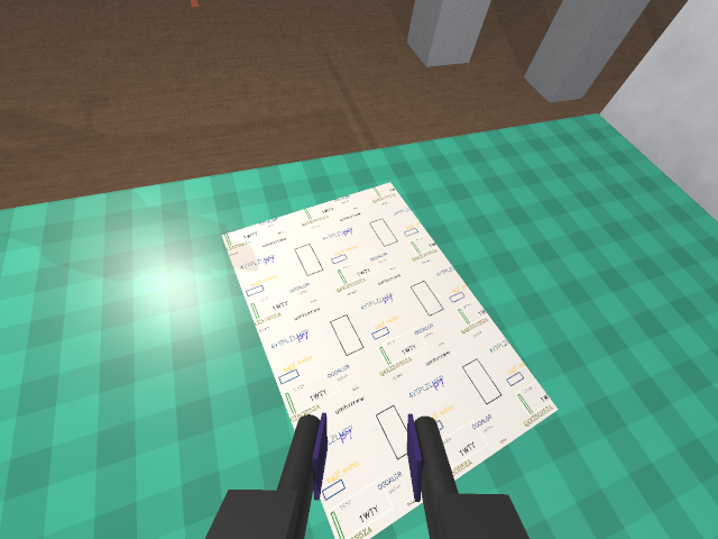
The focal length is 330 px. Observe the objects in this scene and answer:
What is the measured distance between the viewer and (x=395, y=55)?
215.8cm

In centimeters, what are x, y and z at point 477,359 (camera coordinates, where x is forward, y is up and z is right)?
(30.4, -8.4, 11.0)

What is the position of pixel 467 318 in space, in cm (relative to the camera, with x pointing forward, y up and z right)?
(32.5, -4.8, 10.7)

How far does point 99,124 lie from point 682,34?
2.060m

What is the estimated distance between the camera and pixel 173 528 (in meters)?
0.223

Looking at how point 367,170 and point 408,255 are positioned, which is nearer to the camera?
point 408,255

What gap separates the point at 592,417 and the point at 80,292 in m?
0.475

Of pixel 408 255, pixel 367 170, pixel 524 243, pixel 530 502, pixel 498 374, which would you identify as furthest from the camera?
pixel 367 170

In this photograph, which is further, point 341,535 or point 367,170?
point 367,170

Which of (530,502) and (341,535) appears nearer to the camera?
(341,535)

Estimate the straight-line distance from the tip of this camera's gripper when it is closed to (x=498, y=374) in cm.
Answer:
20.1

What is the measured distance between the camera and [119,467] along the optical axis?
23.8 centimetres

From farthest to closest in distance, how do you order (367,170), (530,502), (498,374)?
(367,170)
(498,374)
(530,502)

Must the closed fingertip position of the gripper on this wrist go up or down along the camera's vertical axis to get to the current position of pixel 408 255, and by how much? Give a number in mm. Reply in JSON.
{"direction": "up", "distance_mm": 86}

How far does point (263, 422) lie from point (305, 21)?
2.753 metres

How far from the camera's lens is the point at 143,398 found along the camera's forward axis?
0.263m

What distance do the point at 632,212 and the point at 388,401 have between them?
0.405 metres

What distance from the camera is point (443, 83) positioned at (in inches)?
80.13

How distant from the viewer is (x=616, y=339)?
328 millimetres

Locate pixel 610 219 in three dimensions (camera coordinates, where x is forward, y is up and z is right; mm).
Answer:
(415, 63, 319)

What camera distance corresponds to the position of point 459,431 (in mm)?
271

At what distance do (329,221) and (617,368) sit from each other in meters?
0.322

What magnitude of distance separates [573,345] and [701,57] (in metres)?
0.436

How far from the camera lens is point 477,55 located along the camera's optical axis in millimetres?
2259

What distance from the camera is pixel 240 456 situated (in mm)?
248

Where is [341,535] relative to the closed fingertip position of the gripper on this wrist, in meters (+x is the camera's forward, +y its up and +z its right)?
(0.087, -0.115, -0.016)
